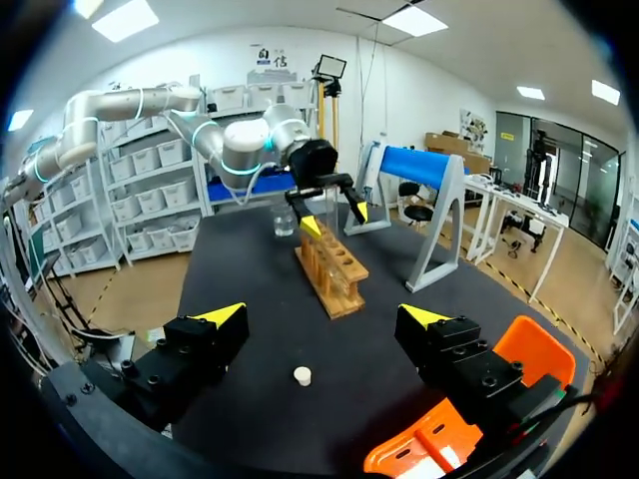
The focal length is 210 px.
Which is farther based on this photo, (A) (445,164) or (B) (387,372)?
(A) (445,164)

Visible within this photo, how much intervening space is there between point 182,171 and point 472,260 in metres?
3.292

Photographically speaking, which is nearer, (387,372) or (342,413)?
(342,413)

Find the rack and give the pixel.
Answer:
(332,267)

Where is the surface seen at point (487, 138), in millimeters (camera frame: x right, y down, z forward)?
(4155, -2401, 3727)

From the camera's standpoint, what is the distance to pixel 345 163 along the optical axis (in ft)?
8.998

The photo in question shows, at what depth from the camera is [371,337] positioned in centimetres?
30.6

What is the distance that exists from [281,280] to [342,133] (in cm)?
255.6

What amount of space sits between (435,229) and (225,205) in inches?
91.70

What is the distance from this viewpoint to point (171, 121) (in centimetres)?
49.4

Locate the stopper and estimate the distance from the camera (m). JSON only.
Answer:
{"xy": [302, 375], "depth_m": 0.226}

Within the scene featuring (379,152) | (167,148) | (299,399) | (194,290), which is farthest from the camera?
(167,148)

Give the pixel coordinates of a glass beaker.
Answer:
(285, 222)

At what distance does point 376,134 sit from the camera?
2.735 m

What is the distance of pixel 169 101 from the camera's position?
43.4 cm

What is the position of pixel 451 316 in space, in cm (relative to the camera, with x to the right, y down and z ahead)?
(24.0, 15.8, 32.0)

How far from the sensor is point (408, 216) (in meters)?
1.890

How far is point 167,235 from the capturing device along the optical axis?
1697 mm

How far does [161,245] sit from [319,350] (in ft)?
7.389

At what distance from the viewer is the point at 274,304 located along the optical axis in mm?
381
